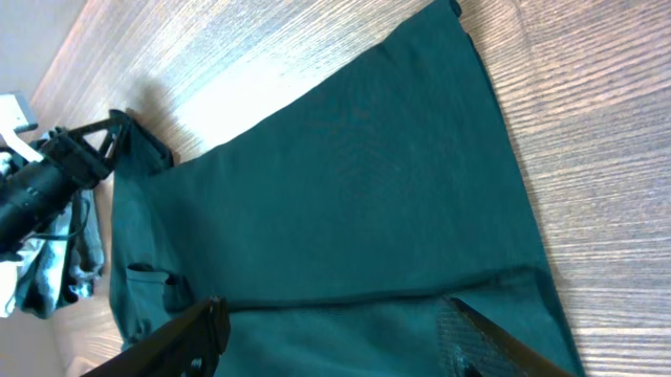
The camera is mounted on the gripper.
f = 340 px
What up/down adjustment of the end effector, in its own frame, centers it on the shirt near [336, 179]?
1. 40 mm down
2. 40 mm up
1. 40 mm down
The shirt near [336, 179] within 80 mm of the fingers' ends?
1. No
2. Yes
1. No
